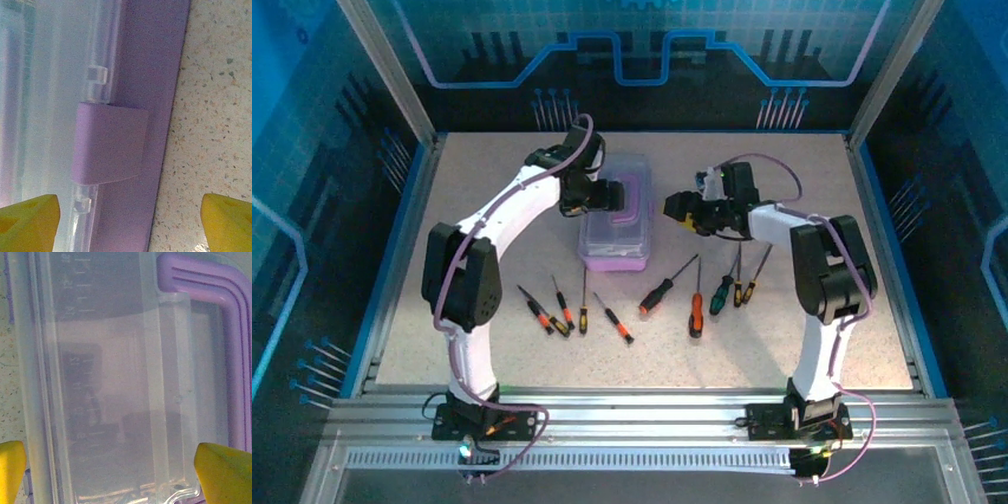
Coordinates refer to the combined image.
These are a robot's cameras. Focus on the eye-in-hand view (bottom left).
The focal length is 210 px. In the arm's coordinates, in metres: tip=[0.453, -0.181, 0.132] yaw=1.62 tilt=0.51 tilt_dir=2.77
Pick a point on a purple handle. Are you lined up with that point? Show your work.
Purple handle: pixel (239, 331)
Where the gripper would land: (84, 409)
Offset right in the image ~ 0.184 m
Offset up in the image ~ 0.087 m
Image right, in the arm's axes = (cos(yaw), sin(yaw)) = (cos(1.62), sin(1.62)) = (-0.049, 0.999)
Image up, in the arm's axes = (-sin(yaw), cos(yaw)) = (-0.999, -0.049)
Move = offset right * image right + offset up * image up = 0.184 * (-0.049, 0.999) + 0.087 * (-0.999, -0.049) = (-0.096, 0.180) m
New position = tip + move = (0.453, -0.181) + (-0.096, 0.180) = (0.357, -0.001) m
Distance to move = sqrt((-0.096)**2 + 0.180**2) = 0.204 m
Lined up (within 0.02 m)? 0.204 >= 0.02, so no
